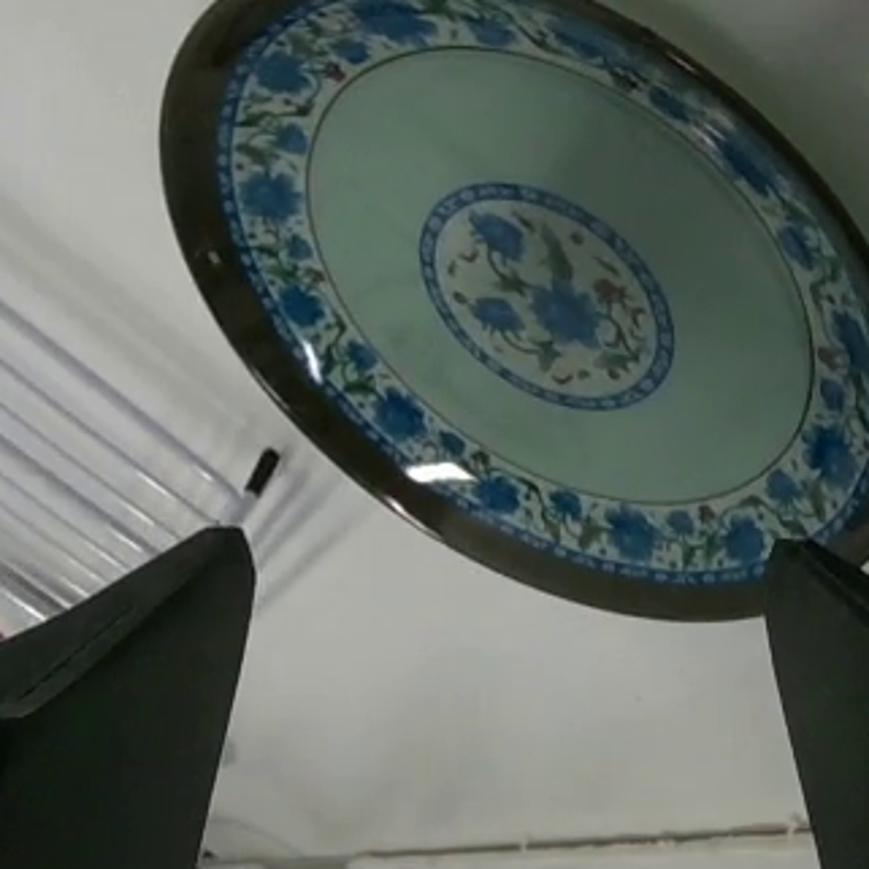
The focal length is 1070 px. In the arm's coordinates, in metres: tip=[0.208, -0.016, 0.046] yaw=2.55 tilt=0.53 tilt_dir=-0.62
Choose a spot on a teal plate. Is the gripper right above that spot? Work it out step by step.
Teal plate: at (542, 282)
Spot straight below the gripper: (678, 301)
Offset right in the image ≈ -0.026 m
Offset up in the image ≈ -0.008 m
Image right, in the arm's axes = (cos(yaw), sin(yaw)) = (cos(2.55), sin(2.55)) = (-0.830, 0.558)
Image up, in the arm's axes = (-sin(yaw), cos(yaw)) = (-0.558, -0.830)
Move = offset right × image right + offset up × image up = -0.026 × (-0.830, 0.558) + (-0.008) × (-0.558, -0.830) = (0.026, -0.008) m
Goal = tip + move = (0.208, -0.016) + (0.026, -0.008) = (0.234, -0.024) m
Distance to move = √(0.026² + (-0.008)²) = 0.027 m
Lined up (within 0.02 m)? 0.027 ≥ 0.02, so no
